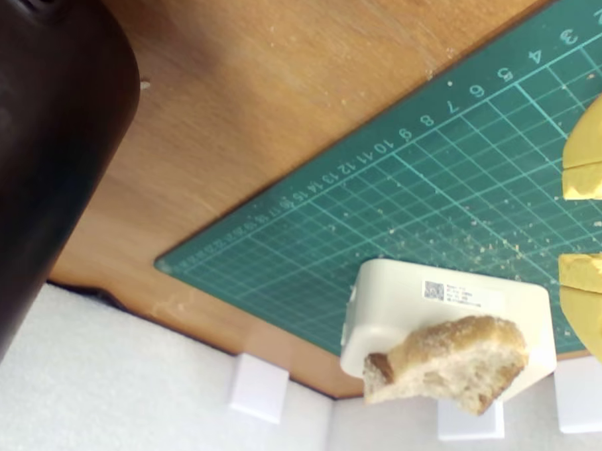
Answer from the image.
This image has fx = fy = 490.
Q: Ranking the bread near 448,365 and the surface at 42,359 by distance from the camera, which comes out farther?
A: the surface at 42,359
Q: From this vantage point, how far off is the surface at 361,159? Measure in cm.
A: 30.1 cm
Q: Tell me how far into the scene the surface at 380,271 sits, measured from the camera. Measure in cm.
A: 37.9 cm
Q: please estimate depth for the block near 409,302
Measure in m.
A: 0.366 m
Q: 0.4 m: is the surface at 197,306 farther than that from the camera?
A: yep
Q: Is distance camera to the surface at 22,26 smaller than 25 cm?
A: yep
